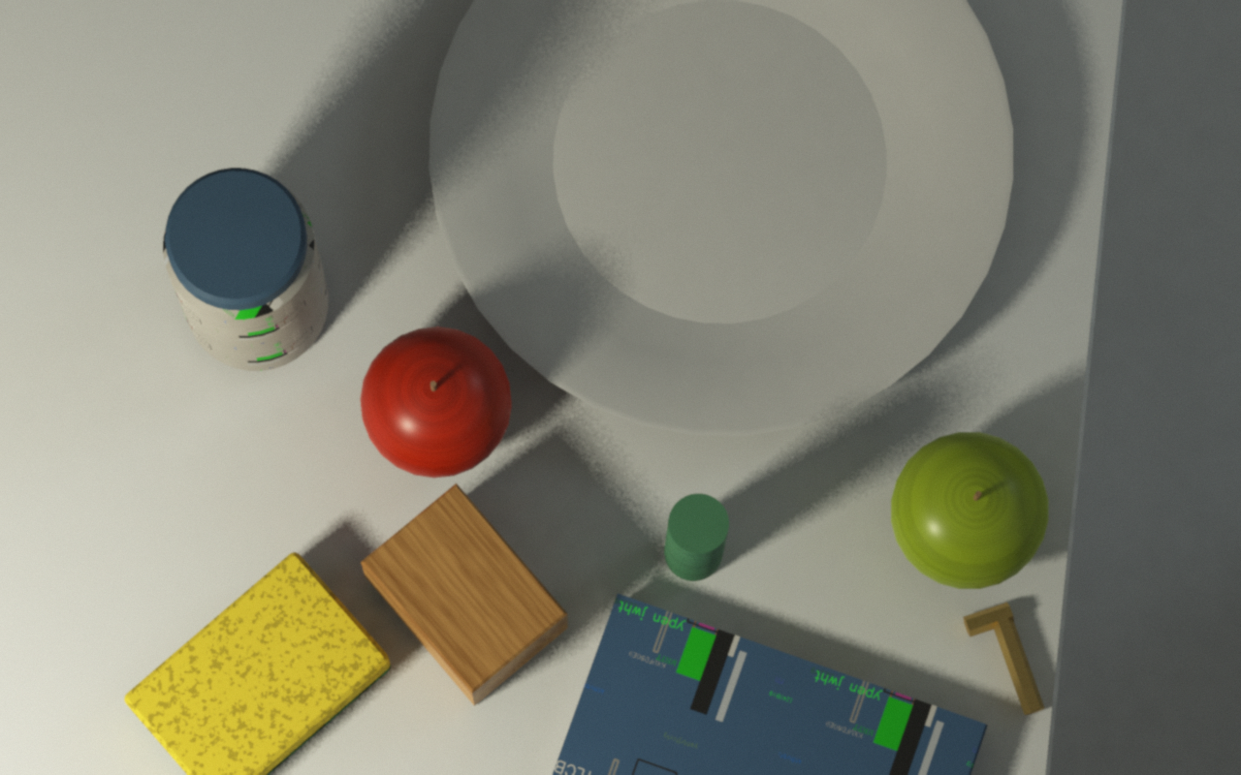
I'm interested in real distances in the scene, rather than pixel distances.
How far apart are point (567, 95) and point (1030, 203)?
212 mm

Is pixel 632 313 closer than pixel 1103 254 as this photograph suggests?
Yes

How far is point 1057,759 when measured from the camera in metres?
2.755

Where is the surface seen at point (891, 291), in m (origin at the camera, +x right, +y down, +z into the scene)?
(0.119, -0.043, 1.901)

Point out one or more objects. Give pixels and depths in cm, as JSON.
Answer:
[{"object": "hex key", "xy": [1010, 652], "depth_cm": 187.3}, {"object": "cylinder", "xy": [696, 537], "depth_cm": 181.2}]

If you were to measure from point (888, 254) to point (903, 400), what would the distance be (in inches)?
2.57

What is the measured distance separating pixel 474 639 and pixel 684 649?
3.74 inches

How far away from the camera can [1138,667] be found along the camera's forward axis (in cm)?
276.8

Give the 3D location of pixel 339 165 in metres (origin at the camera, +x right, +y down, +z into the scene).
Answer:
(-0.125, -0.099, 1.921)

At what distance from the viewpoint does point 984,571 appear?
72.42 inches

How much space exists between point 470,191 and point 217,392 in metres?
0.143

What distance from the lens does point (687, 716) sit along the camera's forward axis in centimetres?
185.8

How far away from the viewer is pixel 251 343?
72.38 inches

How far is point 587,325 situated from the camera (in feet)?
6.220

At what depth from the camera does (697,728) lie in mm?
1857

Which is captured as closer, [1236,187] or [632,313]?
[632,313]

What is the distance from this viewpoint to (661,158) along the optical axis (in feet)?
6.296
